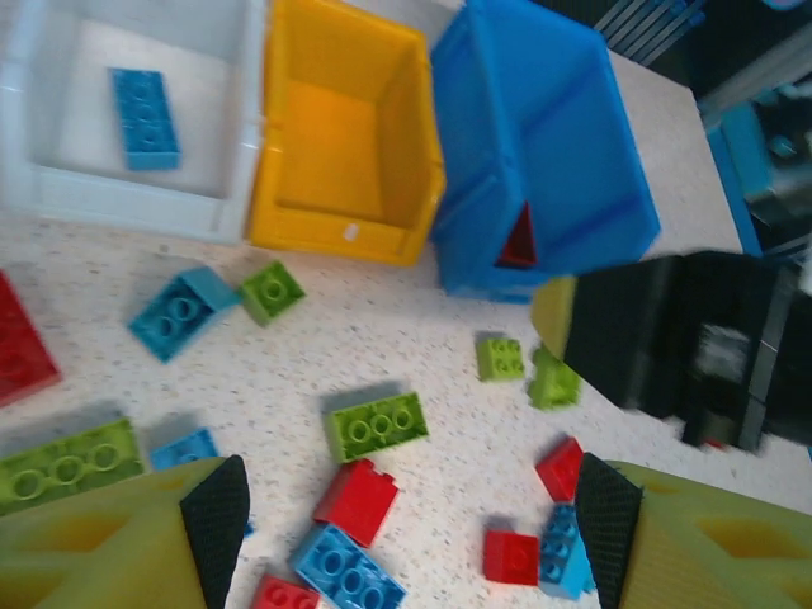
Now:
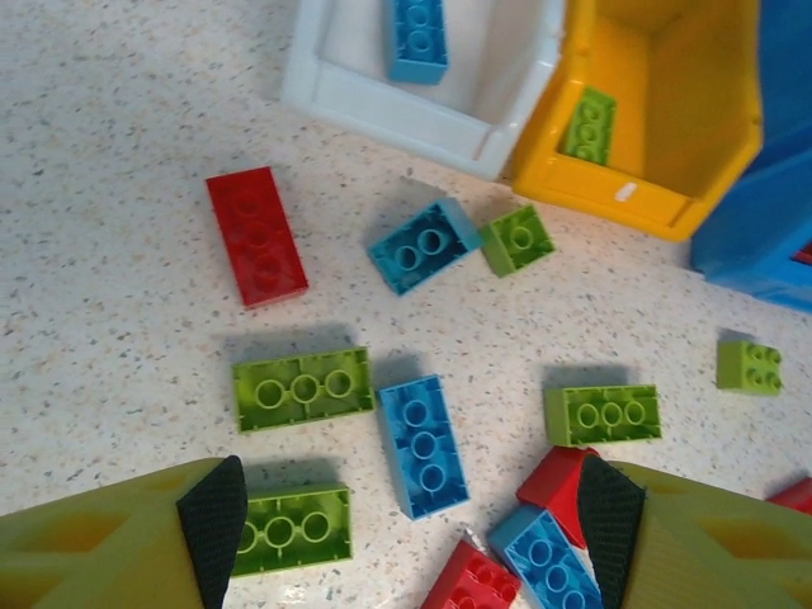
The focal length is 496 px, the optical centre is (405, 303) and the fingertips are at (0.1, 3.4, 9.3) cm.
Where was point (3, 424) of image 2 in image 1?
out of view
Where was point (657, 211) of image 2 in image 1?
[384, 244]
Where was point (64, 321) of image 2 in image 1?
out of view
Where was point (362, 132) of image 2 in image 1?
[99, 223]
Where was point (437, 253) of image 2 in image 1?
[192, 318]
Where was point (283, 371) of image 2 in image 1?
[41, 458]
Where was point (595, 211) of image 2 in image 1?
[336, 254]
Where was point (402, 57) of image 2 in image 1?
[133, 151]
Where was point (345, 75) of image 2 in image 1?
[68, 175]
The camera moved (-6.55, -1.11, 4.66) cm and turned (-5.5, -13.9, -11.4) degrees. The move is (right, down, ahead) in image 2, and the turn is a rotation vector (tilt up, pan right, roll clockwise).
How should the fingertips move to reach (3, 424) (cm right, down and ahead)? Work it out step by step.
Same point in image 1: out of view, so can't triangulate
Depth ≈ 21.0 cm
Right of the camera ≈ -17.3 cm
Down from the camera ≈ 5.2 cm
From the fingertips = (right, down, depth) - fingertips = (-17.3, 5.2, 21.0) - (0.1, 3.4, 9.3) = (-17.4, 1.8, 11.7) cm
Between the fingers? no
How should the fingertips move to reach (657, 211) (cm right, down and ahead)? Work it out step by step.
Same point in image 1: (384, 244)
Lens distortion: small
With the camera's turn undone = (384, 244) rotated by (5.5, 13.9, 11.4) degrees = (523, 202)
Disparity in x = 523 - 657 = -134 px
Pixels from centre = 523 - 405 = 118 px
Depth = (focal length × move right - pixels from centre × move ahead) / disparity = (496 × (-6.55) - 118 × 4.66) / (-134) = (-3248.8 - 549.88) / (-134) = -3798.68 / (-134) = 28.3 cm
Right of the camera ≈ 14.5 cm
Down from the camera ≈ -5.4 cm
From the fingertips = (right, down, depth) - fingertips = (14.5, -5.4, 28.3) - (0.1, 3.4, 9.3) = (14.4, -8.8, 19.0) cm
Between the fingers? no
